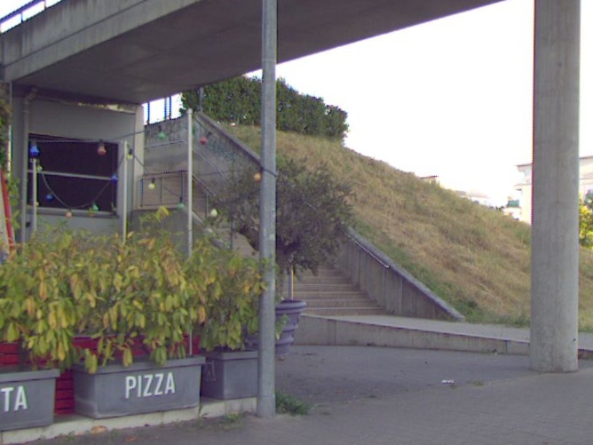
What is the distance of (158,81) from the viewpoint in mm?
21027

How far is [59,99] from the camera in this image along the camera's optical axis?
21.9 m

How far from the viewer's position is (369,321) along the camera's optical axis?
52.8 feet

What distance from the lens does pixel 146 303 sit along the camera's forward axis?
23.6ft

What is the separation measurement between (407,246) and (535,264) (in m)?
10.7

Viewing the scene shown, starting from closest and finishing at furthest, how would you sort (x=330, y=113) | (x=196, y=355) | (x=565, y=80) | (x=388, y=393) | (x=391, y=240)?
(x=196, y=355)
(x=388, y=393)
(x=565, y=80)
(x=391, y=240)
(x=330, y=113)

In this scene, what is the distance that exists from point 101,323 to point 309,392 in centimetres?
269

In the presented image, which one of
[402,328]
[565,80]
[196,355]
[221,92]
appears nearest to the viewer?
[196,355]

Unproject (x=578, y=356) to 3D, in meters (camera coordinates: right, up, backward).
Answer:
(4.00, -1.82, -12.27)

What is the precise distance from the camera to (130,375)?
7.06 m

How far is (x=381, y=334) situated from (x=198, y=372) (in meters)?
8.11

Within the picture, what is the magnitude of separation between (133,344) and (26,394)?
1.21m

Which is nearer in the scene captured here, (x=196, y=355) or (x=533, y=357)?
(x=196, y=355)

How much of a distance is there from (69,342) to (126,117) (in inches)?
642

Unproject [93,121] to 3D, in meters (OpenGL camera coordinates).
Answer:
(-5.06, 2.42, -22.42)

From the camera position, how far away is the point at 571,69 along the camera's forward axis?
11124 mm

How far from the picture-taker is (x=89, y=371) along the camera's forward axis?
278 inches

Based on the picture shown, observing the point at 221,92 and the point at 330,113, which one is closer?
the point at 221,92

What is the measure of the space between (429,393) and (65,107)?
50.7 feet

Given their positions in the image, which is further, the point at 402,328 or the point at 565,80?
the point at 402,328

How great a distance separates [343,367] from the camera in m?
11.6

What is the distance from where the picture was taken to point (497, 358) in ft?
40.1

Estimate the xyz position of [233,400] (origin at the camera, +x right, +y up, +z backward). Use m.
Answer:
(-0.55, -1.53, -7.83)
